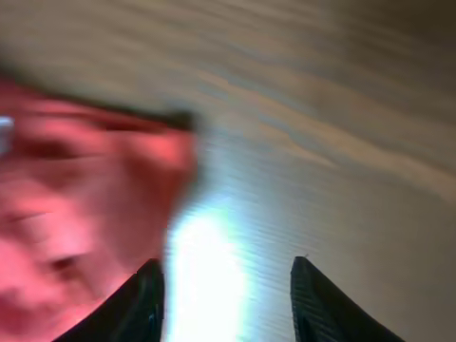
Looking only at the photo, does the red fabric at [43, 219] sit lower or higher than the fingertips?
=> higher
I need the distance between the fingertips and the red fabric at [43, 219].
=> approximately 16.7cm
